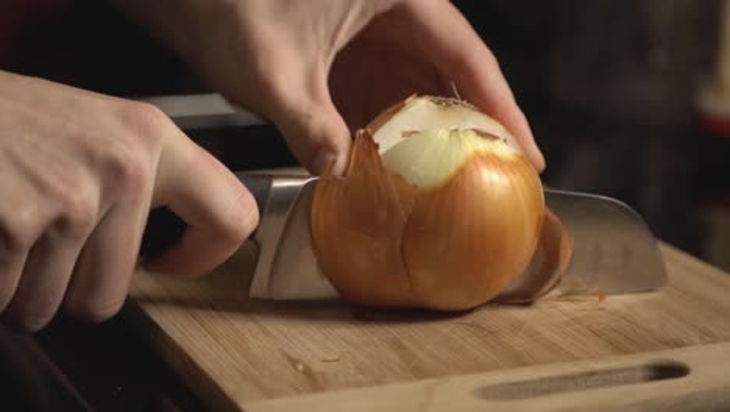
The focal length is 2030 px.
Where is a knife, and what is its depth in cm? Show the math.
Position in the image: (298, 269)
Edges: (153, 217), (663, 264)
Size in the image = √((663 − 153)² + (264 − 217)²) = 512 px
Physical size ≈ 20.8 cm
Distance from the camera = focal length × physical size / size in the image = 2030 × 20.8 / 512 = 82.5 cm
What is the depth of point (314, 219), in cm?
78.1
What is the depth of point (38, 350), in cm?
79.5
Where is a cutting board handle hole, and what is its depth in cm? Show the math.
Position in the image: (584, 381)
Edges: (473, 394), (688, 367)
Size in the image = √((688 − 473)² + (394 − 367)²) = 217 px
Physical size ≈ 7.8 cm
Distance from the camera = focal length × physical size / size in the image = 2030 × 7.8 / 217 = 73.0 cm
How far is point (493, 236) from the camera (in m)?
0.761
